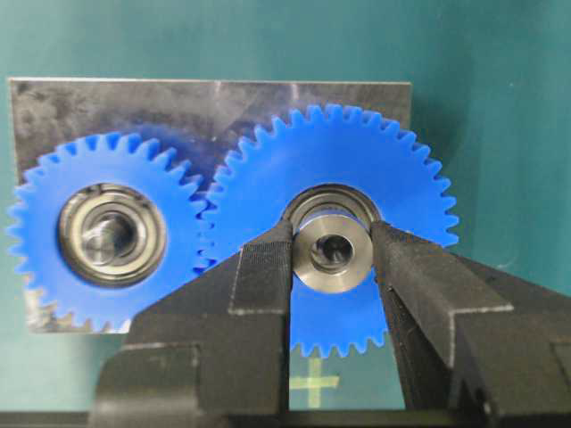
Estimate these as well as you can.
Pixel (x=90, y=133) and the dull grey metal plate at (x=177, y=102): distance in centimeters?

I'd say 3.5cm.

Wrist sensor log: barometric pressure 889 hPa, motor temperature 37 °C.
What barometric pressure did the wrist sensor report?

889 hPa

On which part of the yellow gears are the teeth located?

The gears are blue rather than yellow, and their teeth are around the outer edge.

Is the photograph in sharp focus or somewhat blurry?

Somewhat blurry

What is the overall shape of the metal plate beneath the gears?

Rectangular

